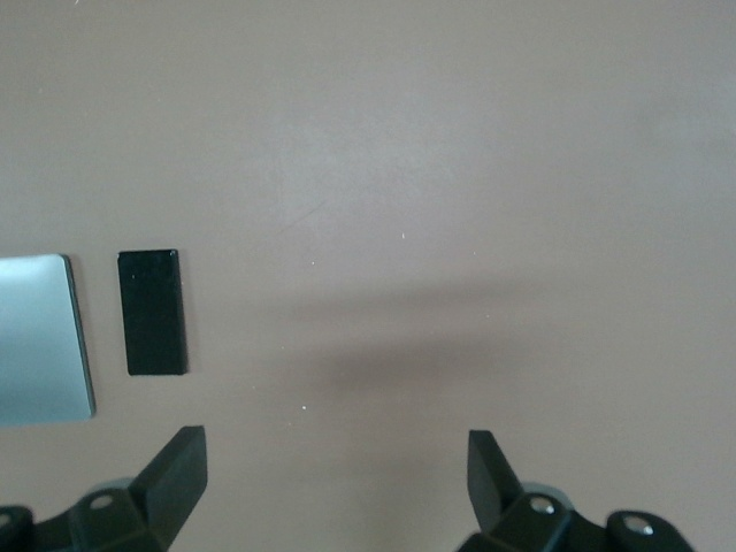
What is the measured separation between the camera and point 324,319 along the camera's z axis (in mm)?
553

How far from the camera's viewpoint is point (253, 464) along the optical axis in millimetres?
578

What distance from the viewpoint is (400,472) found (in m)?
0.579

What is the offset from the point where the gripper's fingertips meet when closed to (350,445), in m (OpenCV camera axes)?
(-0.016, 0.157, 0.411)

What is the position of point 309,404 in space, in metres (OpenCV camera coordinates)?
(-0.078, 0.161, 0.568)

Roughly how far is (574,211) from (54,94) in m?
0.633

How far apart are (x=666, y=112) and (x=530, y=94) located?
0.162 meters

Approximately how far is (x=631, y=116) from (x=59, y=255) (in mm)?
706

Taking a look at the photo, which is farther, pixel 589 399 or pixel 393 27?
pixel 589 399

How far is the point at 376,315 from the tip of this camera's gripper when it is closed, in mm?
390

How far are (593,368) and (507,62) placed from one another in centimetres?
38.8

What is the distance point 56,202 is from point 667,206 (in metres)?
0.740

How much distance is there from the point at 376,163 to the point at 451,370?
0.892 ft

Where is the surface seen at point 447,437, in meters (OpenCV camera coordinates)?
(0.099, 0.206, 0.573)

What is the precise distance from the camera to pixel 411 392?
22.26 inches

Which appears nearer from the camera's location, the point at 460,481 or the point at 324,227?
the point at 324,227

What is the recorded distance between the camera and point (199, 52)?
0.512 m

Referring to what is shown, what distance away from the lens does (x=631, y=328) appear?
1.817 feet

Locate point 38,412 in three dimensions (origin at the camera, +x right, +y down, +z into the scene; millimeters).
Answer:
(-423, 171, 561)

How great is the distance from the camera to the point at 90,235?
0.540m

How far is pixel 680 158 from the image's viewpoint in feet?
1.727

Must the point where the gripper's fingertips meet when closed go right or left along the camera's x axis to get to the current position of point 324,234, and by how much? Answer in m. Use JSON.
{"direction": "left", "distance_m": 0.045}

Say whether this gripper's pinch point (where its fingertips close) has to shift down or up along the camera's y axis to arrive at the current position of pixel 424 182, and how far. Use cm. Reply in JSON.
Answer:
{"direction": "up", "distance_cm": 17.4}

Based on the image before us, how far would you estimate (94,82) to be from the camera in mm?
517
